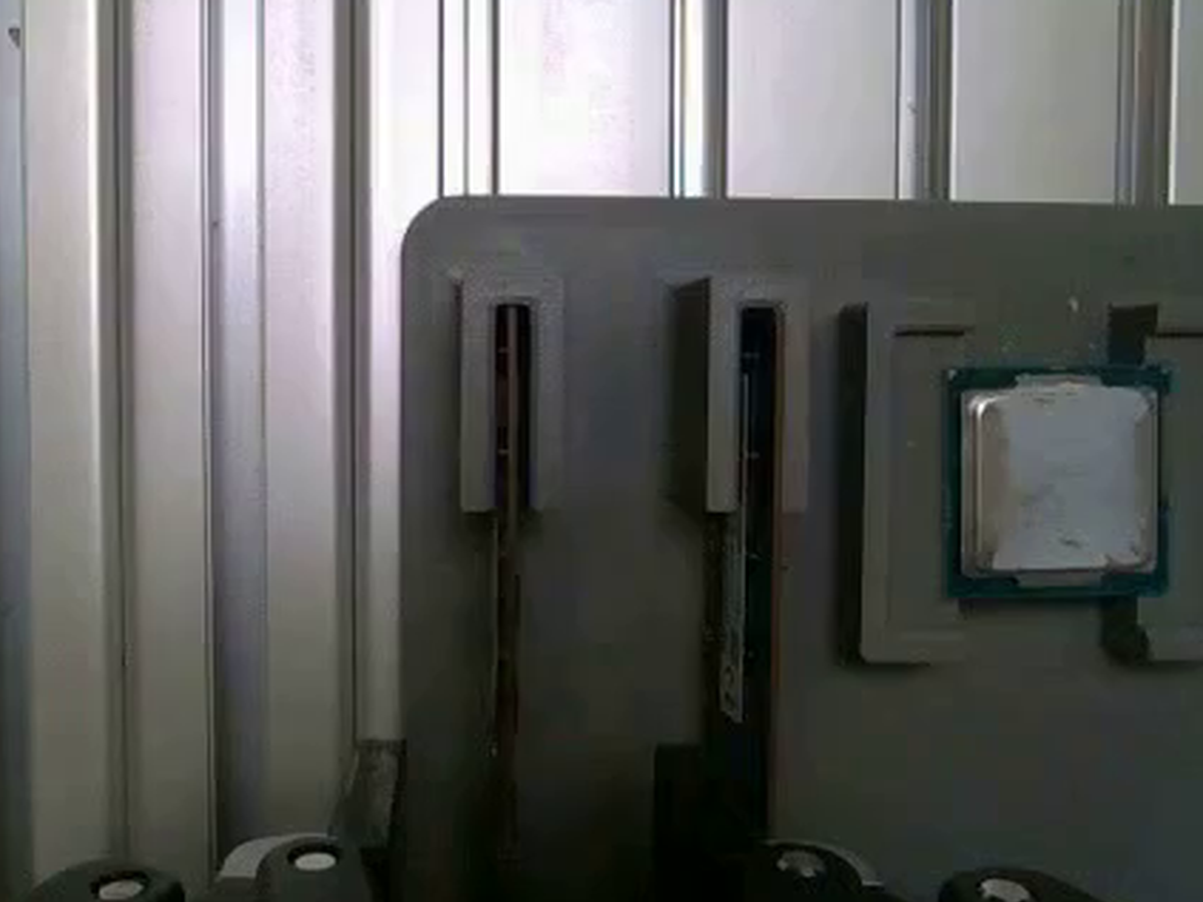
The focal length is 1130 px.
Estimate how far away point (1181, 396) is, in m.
0.178
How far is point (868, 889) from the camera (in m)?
0.106
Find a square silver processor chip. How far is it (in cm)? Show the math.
Pixel: (1062, 445)
Opposite edges: (1059, 374), (1059, 581)
Span in the image = 581 − 374 = 207 px
Real span ≈ 3.3 cm
Distance from the camera = focal length × real span ÷ span in the image = 1130 × 3.3 ÷ 207 = 18.0 cm
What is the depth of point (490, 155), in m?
0.190
